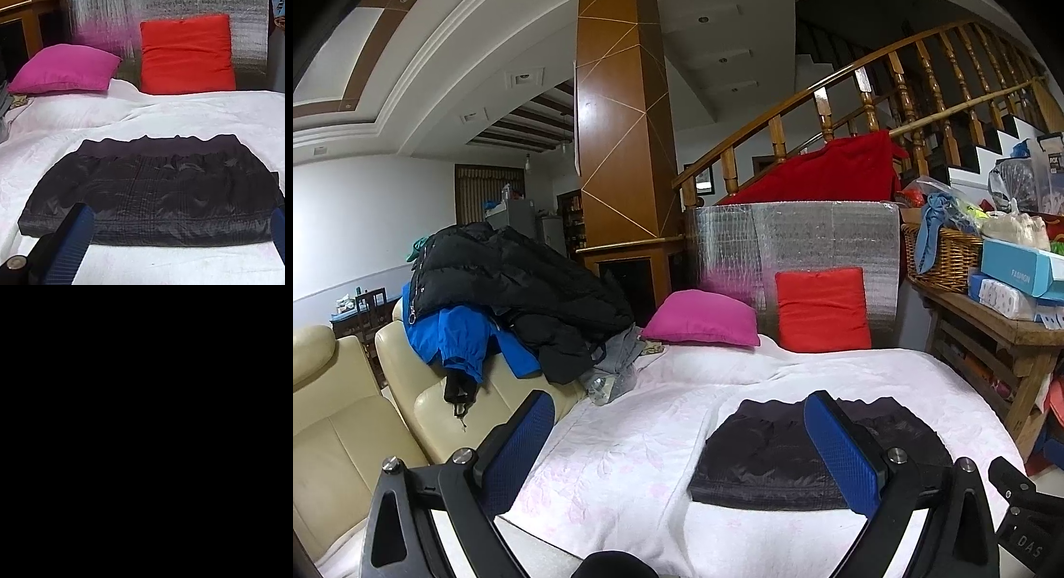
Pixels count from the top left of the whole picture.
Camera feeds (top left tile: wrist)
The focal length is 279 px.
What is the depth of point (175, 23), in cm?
117.8
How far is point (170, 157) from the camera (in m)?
0.621
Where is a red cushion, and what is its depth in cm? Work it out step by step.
Pixel: (188, 55)
Edge pixels: (141, 58), (231, 52)
Apparent size = √((231 - 141)² + (58 - 52)²) = 90 px
True size ≈ 38.7 cm
Distance from the camera = focal length · true size / apparent size = 279 · 38.7 / 90 = 120.0 cm
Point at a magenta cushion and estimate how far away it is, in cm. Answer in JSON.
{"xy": [66, 71], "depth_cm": 89.2}
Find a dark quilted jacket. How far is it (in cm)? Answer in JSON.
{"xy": [156, 195], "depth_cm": 48.7}
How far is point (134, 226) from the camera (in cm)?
44.6
